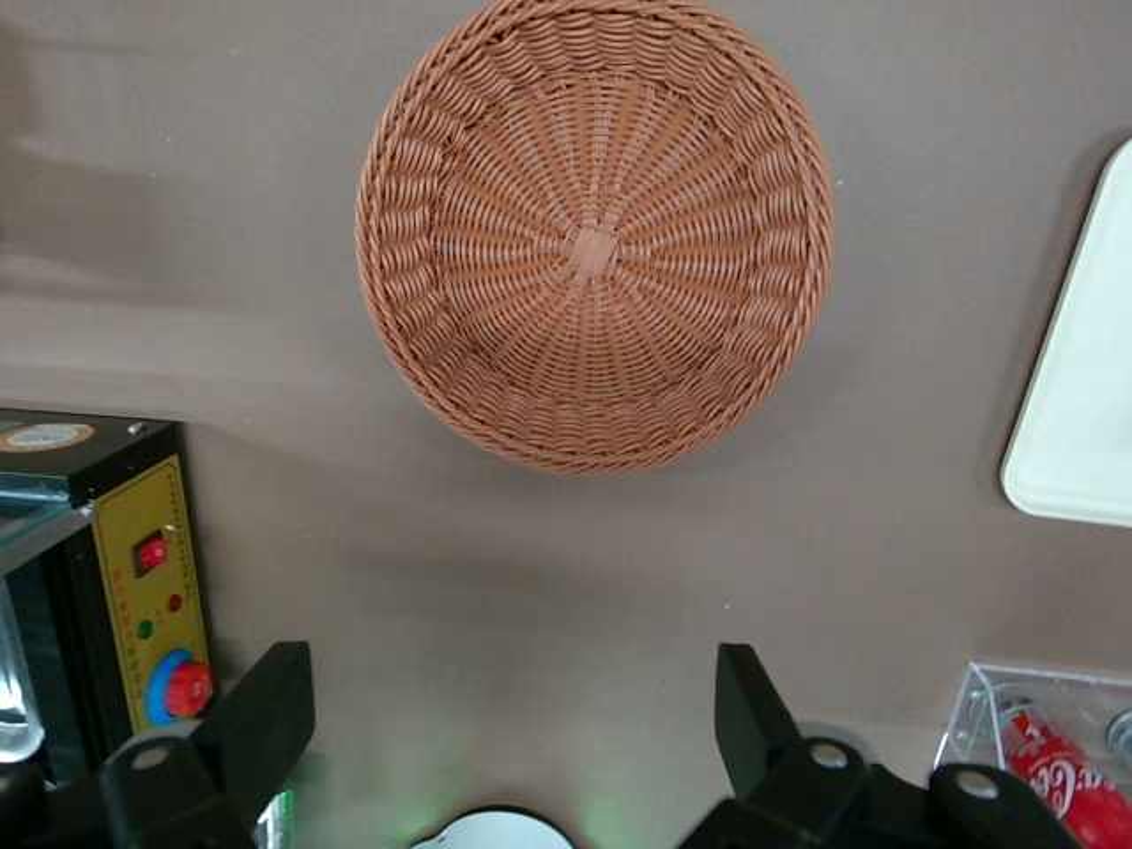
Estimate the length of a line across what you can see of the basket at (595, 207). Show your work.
True size ≈ 28.9 cm
Edge pixels: (358, 237), (832, 237)
Apparent size = 832 - 358 = 474 px
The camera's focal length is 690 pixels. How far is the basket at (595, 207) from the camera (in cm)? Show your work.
Distance from the camera = focal length × true size / apparent size = 690 × 28.9 / 474 = 42.1 cm
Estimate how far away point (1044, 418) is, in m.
0.487
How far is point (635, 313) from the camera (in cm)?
47.8
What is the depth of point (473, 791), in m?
0.644
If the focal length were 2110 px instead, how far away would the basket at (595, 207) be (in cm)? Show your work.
Distance from the camera = focal length × true size / apparent size = 2110 × 28.9 / 474 = 128.6 cm
